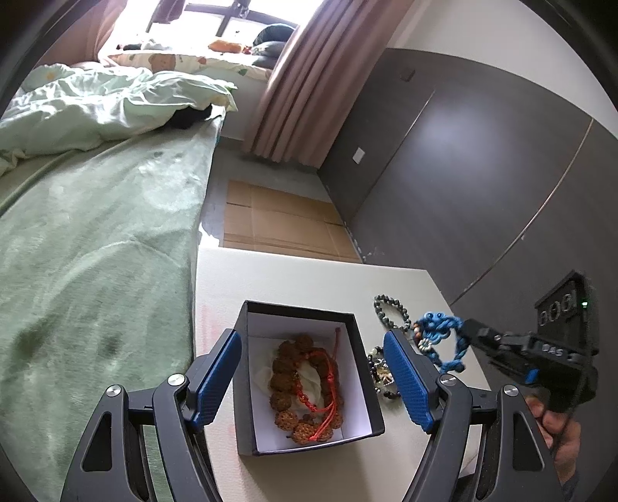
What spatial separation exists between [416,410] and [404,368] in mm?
21

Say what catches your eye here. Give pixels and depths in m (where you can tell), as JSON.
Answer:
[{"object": "red cord bracelet", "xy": [323, 386]}, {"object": "white table", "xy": [309, 270], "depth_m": 0.321}, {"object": "dark bead bracelet", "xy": [390, 313]}, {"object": "blue knotted cord bracelet", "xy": [440, 336]}, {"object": "brown seed-bead bracelet", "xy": [286, 386]}]

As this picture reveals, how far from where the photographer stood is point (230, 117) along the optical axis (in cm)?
129.7

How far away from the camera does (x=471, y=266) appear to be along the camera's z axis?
2.206ft

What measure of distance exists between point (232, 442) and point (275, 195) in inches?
50.53

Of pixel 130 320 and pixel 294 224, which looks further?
pixel 294 224

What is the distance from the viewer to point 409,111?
94.1cm

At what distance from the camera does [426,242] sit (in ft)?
2.817

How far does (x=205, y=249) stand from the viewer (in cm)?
26.5

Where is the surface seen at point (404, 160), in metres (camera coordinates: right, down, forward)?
(0.445, -0.512, 0.980)

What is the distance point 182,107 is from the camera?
1.428 ft

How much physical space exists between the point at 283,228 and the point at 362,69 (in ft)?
3.997

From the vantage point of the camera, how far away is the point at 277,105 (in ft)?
3.954

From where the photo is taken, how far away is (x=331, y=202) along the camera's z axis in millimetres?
1531

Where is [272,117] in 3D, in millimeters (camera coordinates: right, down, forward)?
(-240, -943, 1264)

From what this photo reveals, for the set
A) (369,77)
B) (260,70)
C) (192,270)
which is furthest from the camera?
(369,77)

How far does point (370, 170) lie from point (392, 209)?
12.09 inches

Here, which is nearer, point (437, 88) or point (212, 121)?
point (212, 121)
